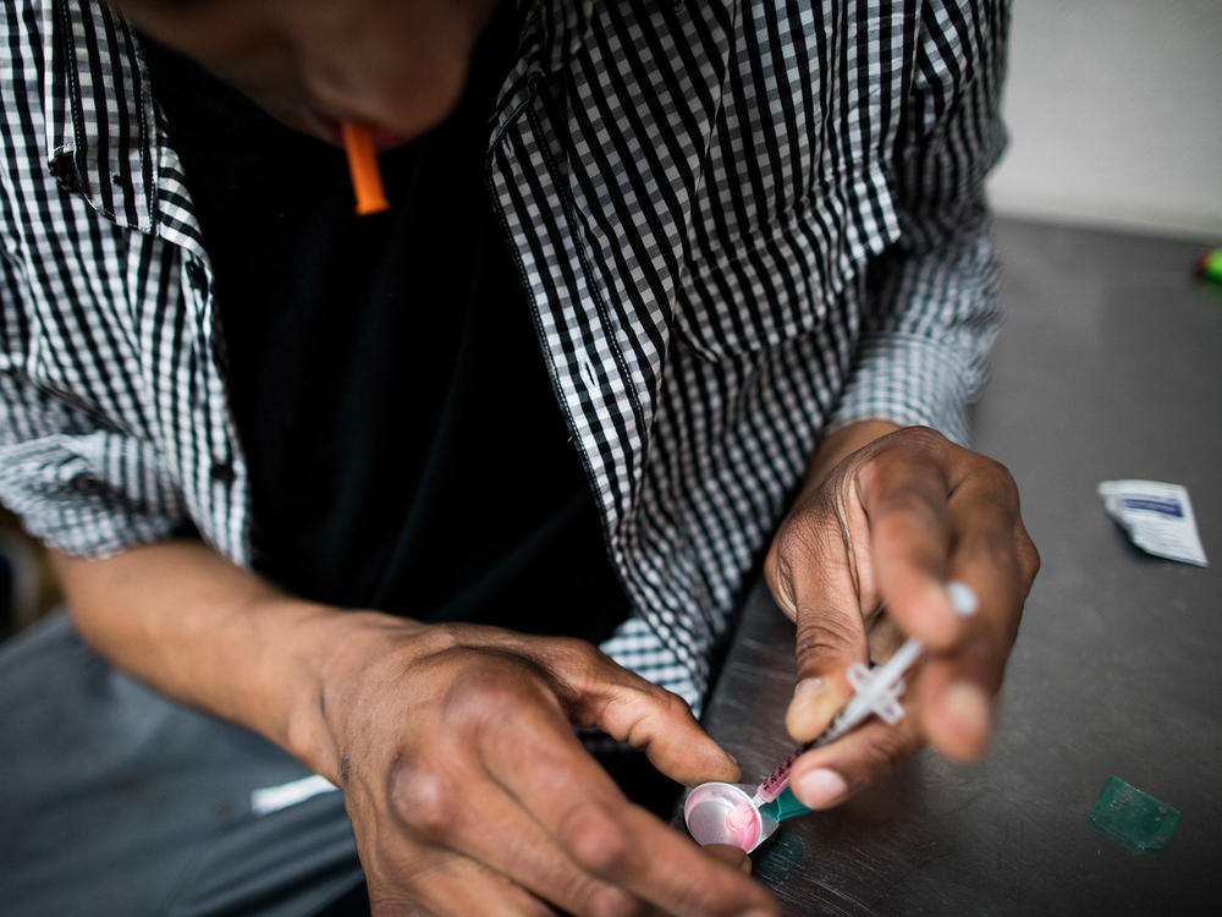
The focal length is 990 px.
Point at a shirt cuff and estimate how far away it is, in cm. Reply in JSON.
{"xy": [908, 385], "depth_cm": 57.5}
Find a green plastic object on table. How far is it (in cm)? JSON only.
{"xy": [1133, 816], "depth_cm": 44.2}
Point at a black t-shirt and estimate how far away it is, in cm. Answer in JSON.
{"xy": [390, 371], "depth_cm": 53.1}
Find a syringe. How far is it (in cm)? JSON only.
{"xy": [867, 697], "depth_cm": 39.4}
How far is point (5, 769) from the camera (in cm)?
62.8
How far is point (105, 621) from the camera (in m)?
0.618
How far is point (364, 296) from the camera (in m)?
0.530
